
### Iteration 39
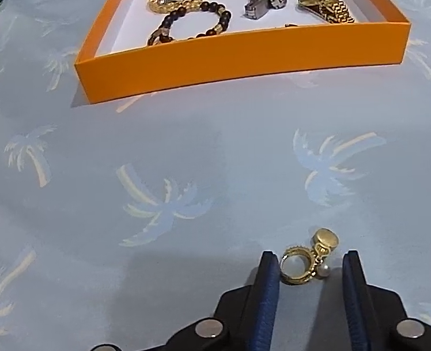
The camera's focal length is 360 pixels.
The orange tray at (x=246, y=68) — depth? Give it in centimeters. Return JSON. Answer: {"answer_cm": 20.2}

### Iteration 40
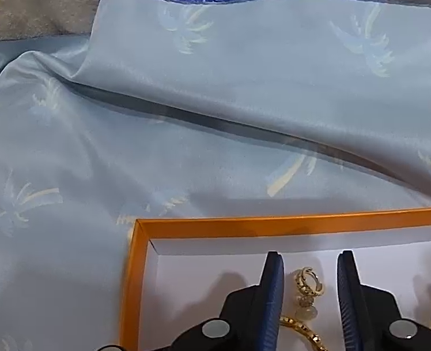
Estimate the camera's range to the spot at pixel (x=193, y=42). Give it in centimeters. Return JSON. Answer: {"answer_cm": 19.5}
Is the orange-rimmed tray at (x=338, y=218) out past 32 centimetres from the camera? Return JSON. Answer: {"answer": false}
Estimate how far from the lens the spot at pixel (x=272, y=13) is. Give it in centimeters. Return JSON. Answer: {"answer_cm": 19.4}
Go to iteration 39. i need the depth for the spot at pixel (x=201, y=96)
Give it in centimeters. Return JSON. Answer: {"answer_cm": 20.3}
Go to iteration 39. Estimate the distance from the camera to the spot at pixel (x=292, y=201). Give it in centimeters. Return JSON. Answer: {"answer_cm": 14.8}
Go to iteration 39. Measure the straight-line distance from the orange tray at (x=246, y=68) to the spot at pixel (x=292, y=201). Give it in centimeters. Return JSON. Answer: {"answer_cm": 9.3}
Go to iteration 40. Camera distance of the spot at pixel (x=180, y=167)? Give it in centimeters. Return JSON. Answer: {"answer_cm": 19.2}
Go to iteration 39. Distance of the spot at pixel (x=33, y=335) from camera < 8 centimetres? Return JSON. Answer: {"answer": false}
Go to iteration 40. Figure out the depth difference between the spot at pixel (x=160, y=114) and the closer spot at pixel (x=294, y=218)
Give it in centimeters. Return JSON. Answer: {"answer_cm": 6.0}
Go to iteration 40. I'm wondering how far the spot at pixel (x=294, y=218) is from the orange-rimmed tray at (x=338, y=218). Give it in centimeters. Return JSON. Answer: {"answer_cm": 1.9}
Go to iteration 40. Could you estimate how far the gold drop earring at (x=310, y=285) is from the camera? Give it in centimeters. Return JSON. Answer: {"answer_cm": 15.0}
